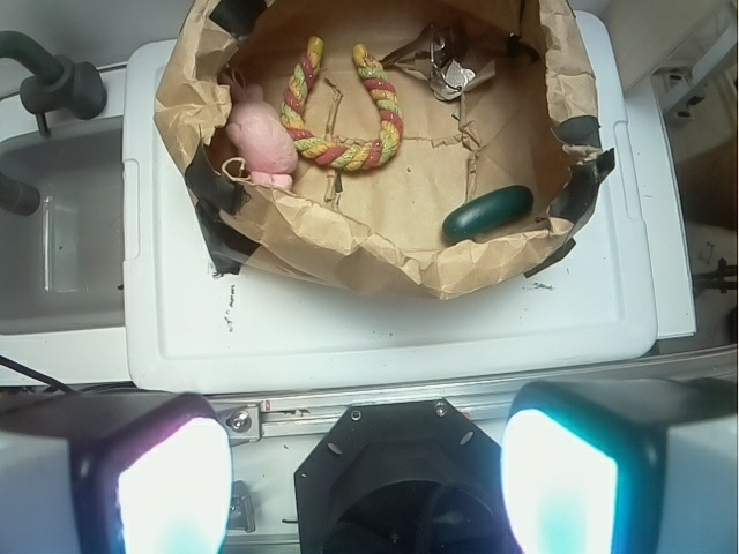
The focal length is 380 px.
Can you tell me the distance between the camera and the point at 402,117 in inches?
11.49

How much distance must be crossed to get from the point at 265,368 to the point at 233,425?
0.167ft

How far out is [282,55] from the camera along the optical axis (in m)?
0.296

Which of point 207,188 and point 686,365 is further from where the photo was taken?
point 686,365

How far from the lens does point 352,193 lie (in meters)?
0.297

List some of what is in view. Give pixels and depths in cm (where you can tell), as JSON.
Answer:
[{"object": "black hexagonal base plate", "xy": [398, 478]}, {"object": "white plastic worktop", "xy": [381, 329], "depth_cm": 30.2}]

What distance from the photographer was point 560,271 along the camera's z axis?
0.305 metres

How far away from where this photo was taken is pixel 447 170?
298mm

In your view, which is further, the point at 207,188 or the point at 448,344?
the point at 448,344

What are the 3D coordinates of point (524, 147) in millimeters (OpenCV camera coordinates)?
(132, -103, 284)

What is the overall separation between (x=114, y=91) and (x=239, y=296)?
0.232 meters

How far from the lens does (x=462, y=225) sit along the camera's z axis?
0.274 meters

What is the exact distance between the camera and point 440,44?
0.283 meters

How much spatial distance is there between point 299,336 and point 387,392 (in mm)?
83

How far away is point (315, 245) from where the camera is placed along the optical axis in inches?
7.29

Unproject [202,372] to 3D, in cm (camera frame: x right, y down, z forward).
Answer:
(-11.9, 7.2, 30.3)

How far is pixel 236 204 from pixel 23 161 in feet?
1.058
